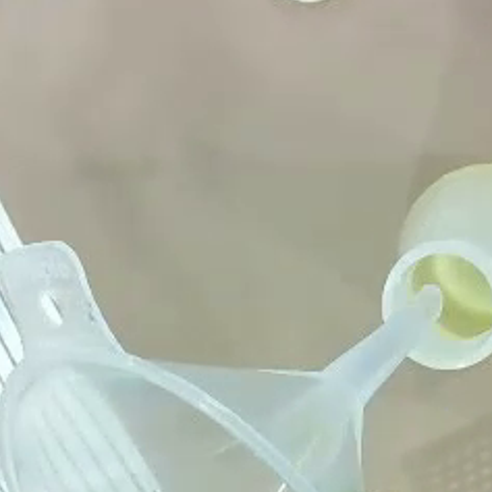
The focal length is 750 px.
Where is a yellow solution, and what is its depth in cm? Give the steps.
Position in the image: (468, 293)
Opposite edges: (426, 258), (487, 328)
Size in the image = √((487 - 426)² + (328 - 258)²) = 93 px
Real size ≈ 3.4 cm
Distance from the camera = focal length · real size / size in the image = 750 · 3.4 / 93 = 27.4 cm
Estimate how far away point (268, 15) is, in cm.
42.8
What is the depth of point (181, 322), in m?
0.50
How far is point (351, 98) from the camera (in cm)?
42.6
